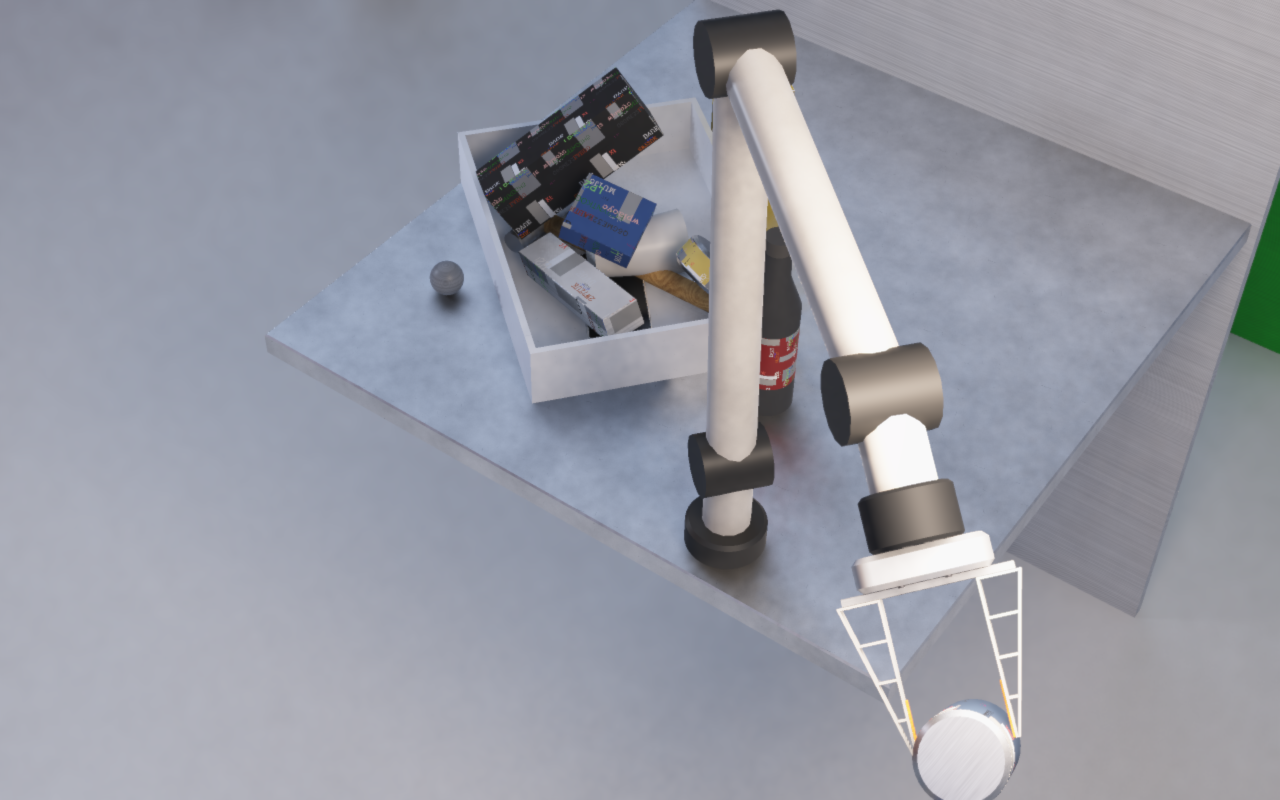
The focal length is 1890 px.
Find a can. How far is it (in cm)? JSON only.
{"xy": [966, 752], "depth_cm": 126.5}
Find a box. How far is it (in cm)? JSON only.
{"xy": [607, 220], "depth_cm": 214.8}
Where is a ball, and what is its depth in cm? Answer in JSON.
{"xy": [446, 277], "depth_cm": 217.1}
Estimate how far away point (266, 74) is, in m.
3.792
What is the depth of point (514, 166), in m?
2.195
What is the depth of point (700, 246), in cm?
210.2
